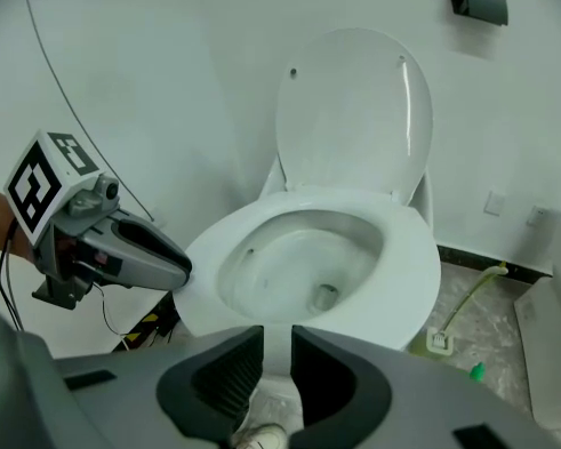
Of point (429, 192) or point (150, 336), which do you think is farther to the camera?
point (150, 336)

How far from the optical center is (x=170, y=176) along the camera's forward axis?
684mm

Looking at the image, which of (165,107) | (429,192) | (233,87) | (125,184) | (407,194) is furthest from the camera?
(233,87)

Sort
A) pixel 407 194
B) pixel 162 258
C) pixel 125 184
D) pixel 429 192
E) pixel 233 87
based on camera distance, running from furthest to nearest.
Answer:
1. pixel 233 87
2. pixel 125 184
3. pixel 407 194
4. pixel 429 192
5. pixel 162 258

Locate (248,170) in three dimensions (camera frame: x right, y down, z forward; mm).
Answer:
(-184, -313, 980)

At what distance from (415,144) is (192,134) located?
864 mm

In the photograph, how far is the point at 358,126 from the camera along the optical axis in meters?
0.355

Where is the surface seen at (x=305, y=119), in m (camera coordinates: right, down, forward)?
(0.063, -0.268, 0.407)

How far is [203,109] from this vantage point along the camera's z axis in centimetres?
75.7

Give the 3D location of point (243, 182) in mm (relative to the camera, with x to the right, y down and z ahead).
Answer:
(-224, -262, 1044)

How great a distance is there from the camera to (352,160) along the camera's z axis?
39.2 cm

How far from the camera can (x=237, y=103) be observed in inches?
31.07

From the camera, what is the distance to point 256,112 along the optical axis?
30.34 inches

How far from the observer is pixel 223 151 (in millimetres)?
899

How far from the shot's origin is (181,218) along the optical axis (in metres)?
0.752

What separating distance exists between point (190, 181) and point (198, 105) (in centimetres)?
38.2

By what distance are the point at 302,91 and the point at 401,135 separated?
0.254 m

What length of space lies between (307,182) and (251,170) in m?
0.587

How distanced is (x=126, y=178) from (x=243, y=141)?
59.5cm

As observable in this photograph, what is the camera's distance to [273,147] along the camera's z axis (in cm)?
82.9

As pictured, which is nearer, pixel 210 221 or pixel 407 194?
pixel 407 194

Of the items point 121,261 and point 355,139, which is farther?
point 355,139

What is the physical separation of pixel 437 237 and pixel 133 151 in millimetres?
1332
